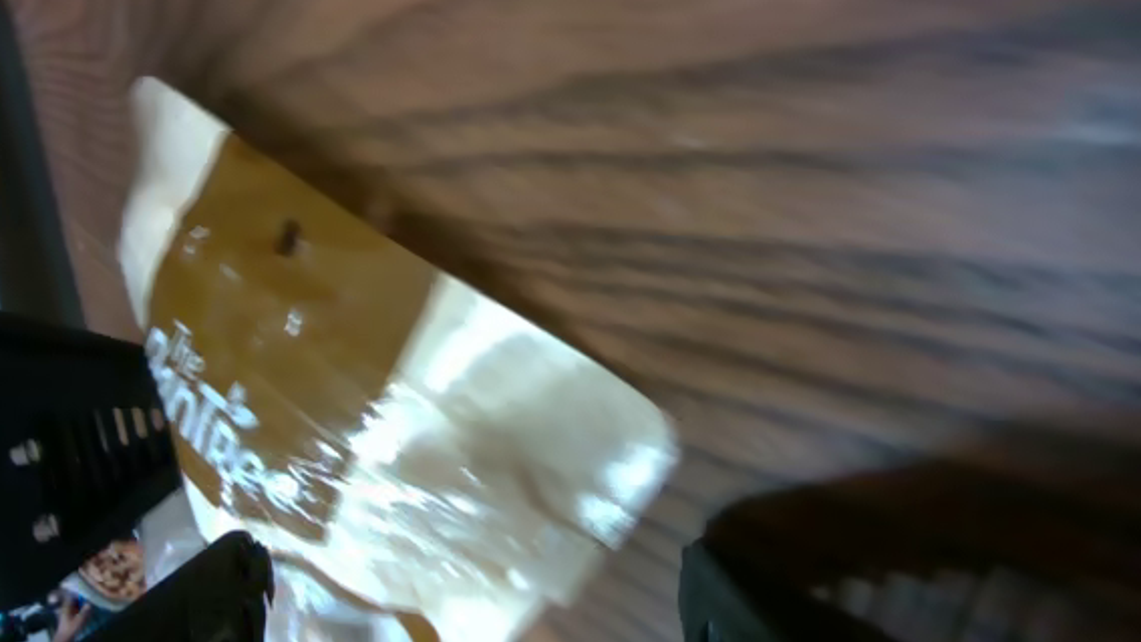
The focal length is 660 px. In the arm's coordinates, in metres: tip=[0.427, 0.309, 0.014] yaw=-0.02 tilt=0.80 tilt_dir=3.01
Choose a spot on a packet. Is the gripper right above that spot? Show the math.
Packet: pixel (437, 459)
Where the gripper would land: (572, 514)
Error right in the image ≈ -0.024 m
Error up in the image ≈ 0.004 m
Image right, in the arm's axes = (cos(yaw), sin(yaw)) = (cos(-0.02), sin(-0.02)) = (1.000, -0.020)
Image up, in the arm's axes = (-sin(yaw), cos(yaw)) = (0.020, 1.000)
Move = error right · image right + error up · image up = -0.024 · (1.000, -0.020) + 0.004 · (0.020, 1.000) = (-0.024, 0.004) m
Target = tip + move = (0.427, 0.309) + (-0.024, 0.004) = (0.403, 0.313) m
Distance to move = √((-0.024)² + 0.004²) = 0.024 m
Lined up (within 0.02 m)? 0.024 ≥ 0.02, so no
